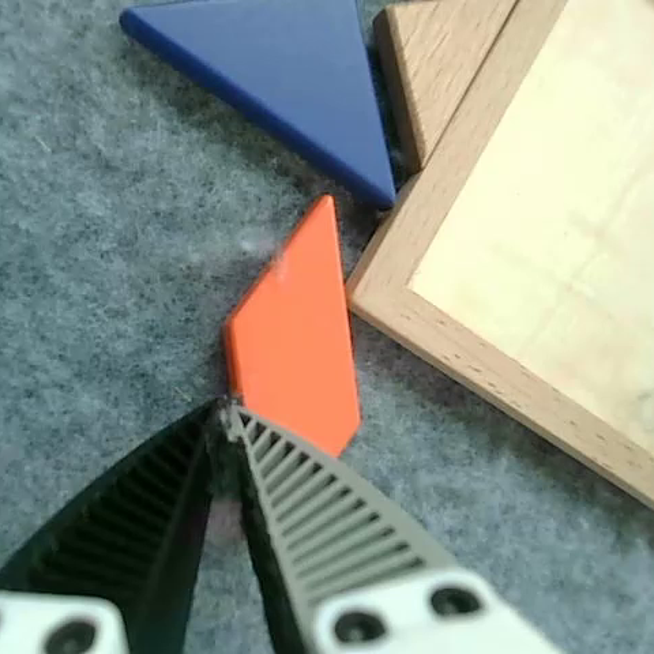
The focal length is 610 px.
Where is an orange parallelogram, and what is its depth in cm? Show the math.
Position in the image: (293, 341)
Opposite edges: (224, 338), (349, 323)
Span in the image = √((349 - 224)² + (338 - 323)²) = 126 px
Actual span ≈ 2.6 cm
Depth = focal length · actual span / span in the image = 610 · 2.6 / 126 = 12.6 cm
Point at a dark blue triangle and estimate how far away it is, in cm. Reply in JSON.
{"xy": [279, 81], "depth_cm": 11.9}
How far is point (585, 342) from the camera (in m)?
0.144
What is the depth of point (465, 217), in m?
0.135
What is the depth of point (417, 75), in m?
0.125
